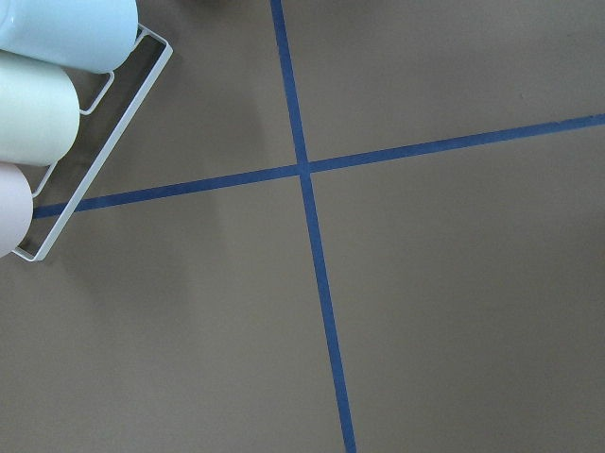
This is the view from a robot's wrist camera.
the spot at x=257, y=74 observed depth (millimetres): 400
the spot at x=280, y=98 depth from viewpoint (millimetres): 400
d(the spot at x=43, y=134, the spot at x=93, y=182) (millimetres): 110
